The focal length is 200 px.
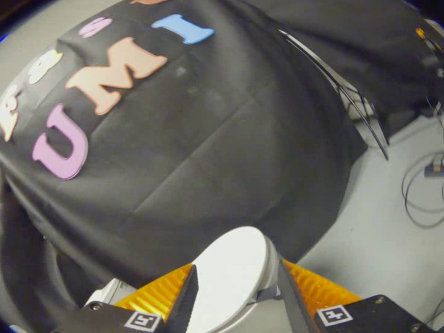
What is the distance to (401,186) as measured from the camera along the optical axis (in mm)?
576

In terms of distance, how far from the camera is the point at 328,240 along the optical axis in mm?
737

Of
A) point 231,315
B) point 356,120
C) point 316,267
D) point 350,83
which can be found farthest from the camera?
point 356,120

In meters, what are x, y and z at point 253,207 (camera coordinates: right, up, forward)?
(0.127, -0.187, 0.763)

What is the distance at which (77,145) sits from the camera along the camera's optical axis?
2.249 ft

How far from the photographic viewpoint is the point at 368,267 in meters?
0.44

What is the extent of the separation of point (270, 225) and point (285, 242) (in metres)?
0.13

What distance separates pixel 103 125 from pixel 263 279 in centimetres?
81.2

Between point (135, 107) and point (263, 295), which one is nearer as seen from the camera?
point (263, 295)

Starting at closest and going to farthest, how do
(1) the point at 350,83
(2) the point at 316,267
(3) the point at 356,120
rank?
(2) the point at 316,267
(1) the point at 350,83
(3) the point at 356,120

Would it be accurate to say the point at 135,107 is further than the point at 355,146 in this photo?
No

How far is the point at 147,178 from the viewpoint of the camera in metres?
0.73

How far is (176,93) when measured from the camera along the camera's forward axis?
720 millimetres

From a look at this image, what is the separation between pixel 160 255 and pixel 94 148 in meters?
0.59

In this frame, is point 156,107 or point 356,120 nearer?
point 156,107

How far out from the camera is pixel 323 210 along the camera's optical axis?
2.644 feet

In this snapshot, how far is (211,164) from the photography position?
2.443ft

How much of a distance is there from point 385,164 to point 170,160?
1.02 m

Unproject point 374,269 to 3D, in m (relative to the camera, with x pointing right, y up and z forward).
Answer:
(0.488, -0.361, 0.408)

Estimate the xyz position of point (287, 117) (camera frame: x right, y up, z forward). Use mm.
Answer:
(261, 235, 760)

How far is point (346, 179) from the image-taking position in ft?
2.83

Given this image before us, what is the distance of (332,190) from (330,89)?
1.895ft

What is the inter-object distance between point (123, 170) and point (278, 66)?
81.8 cm
